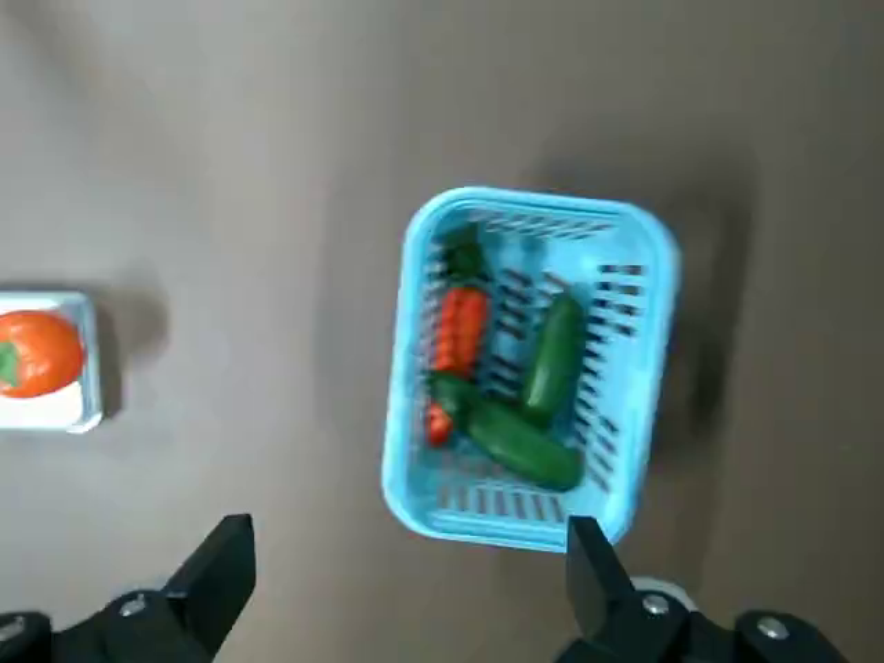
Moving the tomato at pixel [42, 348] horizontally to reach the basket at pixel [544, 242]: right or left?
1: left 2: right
2
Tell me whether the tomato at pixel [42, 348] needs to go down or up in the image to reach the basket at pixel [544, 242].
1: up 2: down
1
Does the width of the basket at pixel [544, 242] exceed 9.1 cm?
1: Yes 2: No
1
